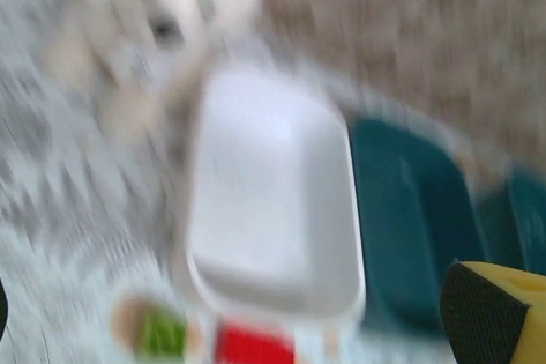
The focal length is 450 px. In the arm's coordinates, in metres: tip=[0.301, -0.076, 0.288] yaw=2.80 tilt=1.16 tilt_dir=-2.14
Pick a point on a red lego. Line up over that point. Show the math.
Red lego: pixel (244, 350)
Spot straight below the gripper: below the picture
Gap right in the picture: about 0.146 m
Gap up in the picture: about 0.039 m
Picture right, in the arm's axes = (cos(yaw), sin(yaw)) = (cos(2.80), sin(2.80)) = (-0.942, 0.335)
Picture up, in the arm's axes = (-sin(yaw), cos(yaw)) = (-0.335, -0.942)
Move = gap right * picture right + gap up * picture up = 0.146 * (-0.942, 0.335) + 0.039 * (-0.335, -0.942) = (-0.151, 0.012) m
Goal = tip + move = (0.301, -0.076) + (-0.151, 0.012) = (0.150, -0.064) m
Length of the move = sqrt((-0.151)^2 + 0.012^2) = 0.151 m
Lined up already (within 0.02 m)? 0.151 >= 0.02, so no
